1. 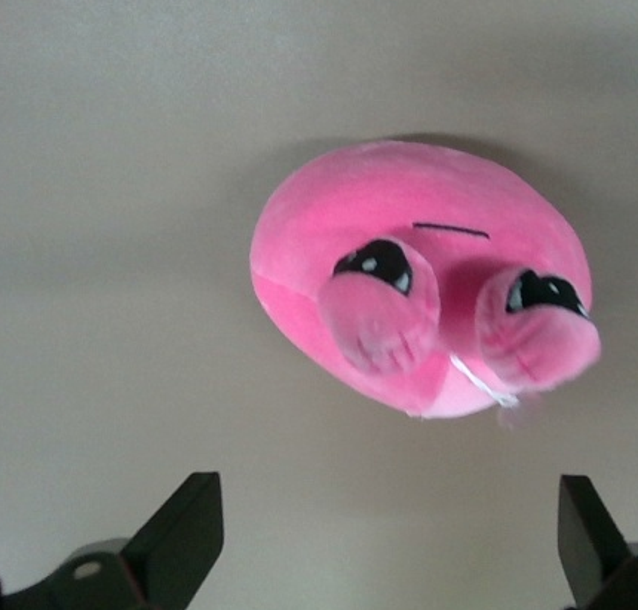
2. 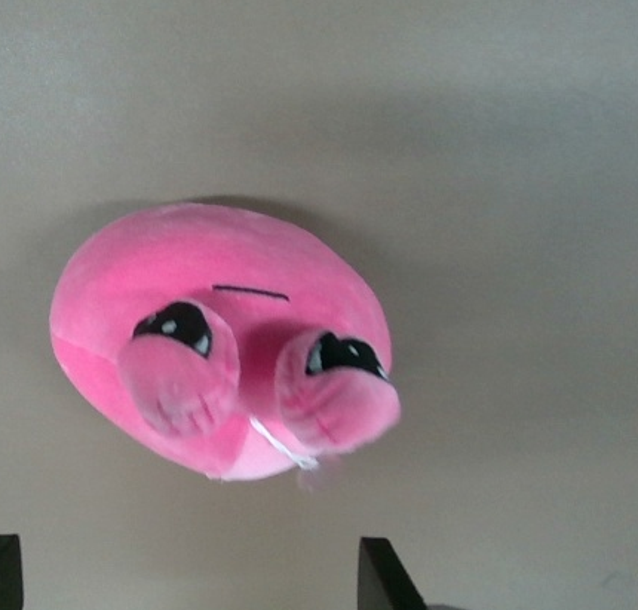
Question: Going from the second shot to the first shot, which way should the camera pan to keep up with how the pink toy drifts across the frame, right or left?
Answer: right

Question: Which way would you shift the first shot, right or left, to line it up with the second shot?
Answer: left

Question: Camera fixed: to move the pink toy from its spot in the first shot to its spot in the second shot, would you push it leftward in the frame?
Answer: yes

